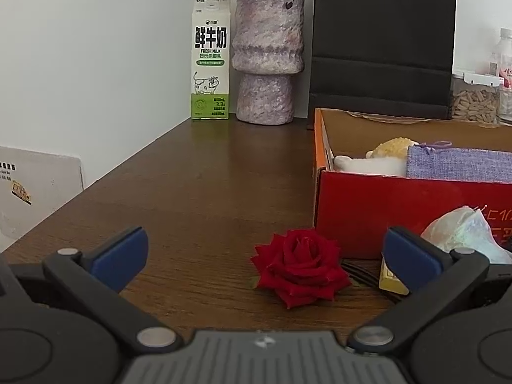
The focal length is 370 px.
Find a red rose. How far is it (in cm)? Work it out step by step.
Position in the image: (300, 266)
Edges: (259, 276), (339, 258)
Size in the image = sqrt((339 - 259)^2 + (276 - 258)^2) = 82 px
Actual size: about 5.2 cm
Distance from the camera = focal length * actual size / size in the image = 370 * 5.2 / 82 = 23.5 cm
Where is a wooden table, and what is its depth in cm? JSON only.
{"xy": [180, 183], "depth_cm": 40.8}
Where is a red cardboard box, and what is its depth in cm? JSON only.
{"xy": [385, 209], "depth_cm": 25.2}
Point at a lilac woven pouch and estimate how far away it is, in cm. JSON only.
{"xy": [475, 166], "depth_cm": 30.5}
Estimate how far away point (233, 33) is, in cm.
67.8
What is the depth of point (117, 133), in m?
0.860
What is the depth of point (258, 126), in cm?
66.4
